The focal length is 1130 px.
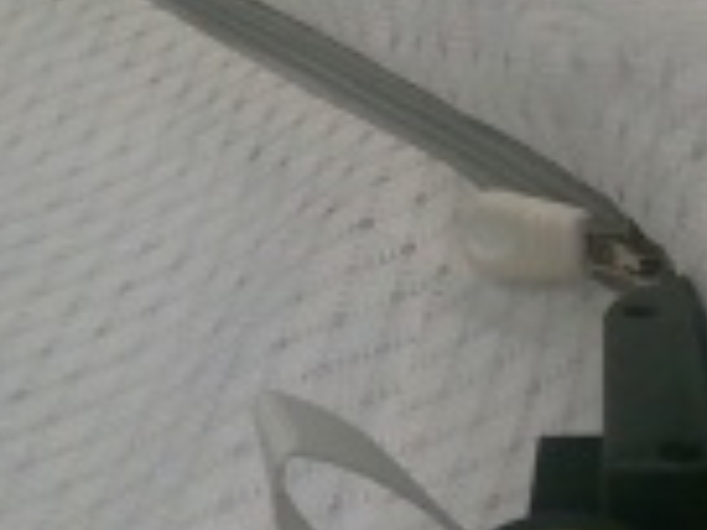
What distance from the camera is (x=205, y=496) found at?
157 mm

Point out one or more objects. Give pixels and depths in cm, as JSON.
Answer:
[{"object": "white loop tag", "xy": [335, 511], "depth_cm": 15.1}]

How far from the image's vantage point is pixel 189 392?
0.567 feet

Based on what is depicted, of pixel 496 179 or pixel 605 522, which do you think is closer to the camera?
pixel 605 522

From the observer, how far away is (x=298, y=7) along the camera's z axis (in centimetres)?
19.8

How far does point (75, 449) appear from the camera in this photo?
170 millimetres

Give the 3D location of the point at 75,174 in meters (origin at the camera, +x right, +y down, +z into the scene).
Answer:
(-0.043, -0.015, 0.203)

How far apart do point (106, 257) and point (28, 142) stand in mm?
30

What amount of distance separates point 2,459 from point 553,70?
0.093 metres

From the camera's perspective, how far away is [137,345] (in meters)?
0.181

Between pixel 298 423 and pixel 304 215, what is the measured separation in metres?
0.037

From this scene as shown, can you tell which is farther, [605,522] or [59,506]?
[59,506]

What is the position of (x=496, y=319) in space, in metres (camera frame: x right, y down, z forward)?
(0.021, 0.008, 0.163)

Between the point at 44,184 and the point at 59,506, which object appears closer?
the point at 59,506

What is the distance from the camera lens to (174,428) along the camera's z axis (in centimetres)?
16.9

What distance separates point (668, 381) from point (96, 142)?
14.0cm

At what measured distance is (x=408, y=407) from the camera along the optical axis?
0.160 meters

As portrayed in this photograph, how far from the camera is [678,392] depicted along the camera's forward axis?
82 mm
